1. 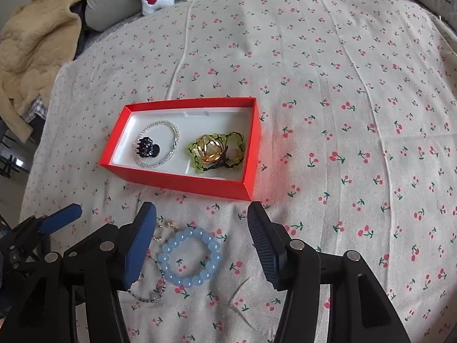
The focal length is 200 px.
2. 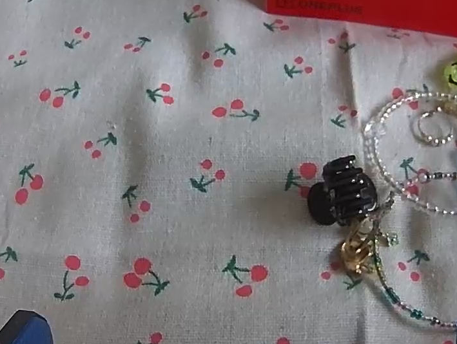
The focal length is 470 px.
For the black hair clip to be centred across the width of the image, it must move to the left.
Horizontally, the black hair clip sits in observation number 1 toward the left.
